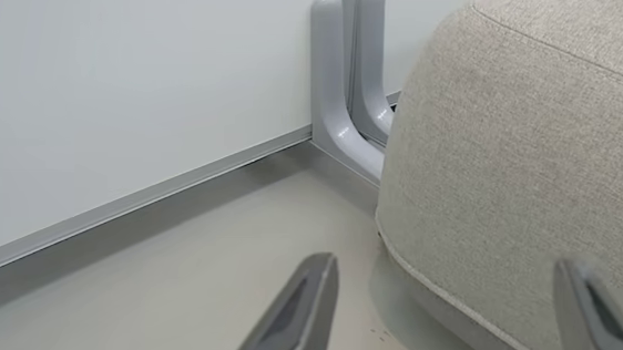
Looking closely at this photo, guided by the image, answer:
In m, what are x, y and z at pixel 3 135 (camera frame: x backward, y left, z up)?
(-0.465, 0.227, 0.027)

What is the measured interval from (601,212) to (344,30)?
1.363 feet

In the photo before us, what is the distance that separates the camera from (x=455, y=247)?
0.385 m

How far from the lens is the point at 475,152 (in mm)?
348

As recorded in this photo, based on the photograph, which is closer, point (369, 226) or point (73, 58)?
point (73, 58)

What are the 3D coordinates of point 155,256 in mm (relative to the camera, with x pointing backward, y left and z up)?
(-587, 154, -84)

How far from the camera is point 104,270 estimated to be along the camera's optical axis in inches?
22.43

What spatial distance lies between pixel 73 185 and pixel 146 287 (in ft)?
0.369

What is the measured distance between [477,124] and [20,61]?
0.331m

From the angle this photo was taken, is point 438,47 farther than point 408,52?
No

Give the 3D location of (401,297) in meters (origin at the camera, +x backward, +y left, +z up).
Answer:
(-0.544, -0.091, -0.124)

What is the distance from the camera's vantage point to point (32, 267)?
568mm

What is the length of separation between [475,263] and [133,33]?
13.05 inches

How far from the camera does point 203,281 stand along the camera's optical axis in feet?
1.838

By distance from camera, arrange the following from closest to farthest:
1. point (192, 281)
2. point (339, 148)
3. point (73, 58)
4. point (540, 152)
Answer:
point (540, 152), point (73, 58), point (192, 281), point (339, 148)

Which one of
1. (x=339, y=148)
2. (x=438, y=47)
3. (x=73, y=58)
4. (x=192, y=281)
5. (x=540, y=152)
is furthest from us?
(x=339, y=148)

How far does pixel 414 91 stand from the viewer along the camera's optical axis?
1.305ft

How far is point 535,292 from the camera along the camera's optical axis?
0.339 metres

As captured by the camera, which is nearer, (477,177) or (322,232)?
(477,177)

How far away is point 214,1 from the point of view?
0.527 m

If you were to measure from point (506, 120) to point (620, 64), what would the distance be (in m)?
0.072

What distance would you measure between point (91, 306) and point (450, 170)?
0.357 meters

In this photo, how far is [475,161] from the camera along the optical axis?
1.146ft
